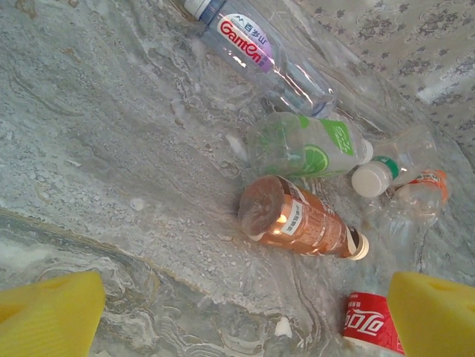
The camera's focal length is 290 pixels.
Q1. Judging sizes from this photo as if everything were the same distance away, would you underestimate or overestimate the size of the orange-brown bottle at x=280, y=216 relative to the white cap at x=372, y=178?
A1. overestimate

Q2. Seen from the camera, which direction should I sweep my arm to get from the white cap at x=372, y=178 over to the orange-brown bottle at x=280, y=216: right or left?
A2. left

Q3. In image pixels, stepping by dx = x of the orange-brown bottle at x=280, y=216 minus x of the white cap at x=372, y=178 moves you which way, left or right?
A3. left

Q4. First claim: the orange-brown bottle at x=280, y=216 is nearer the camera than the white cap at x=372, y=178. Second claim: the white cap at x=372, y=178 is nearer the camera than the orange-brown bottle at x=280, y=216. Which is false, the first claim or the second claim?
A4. the second claim

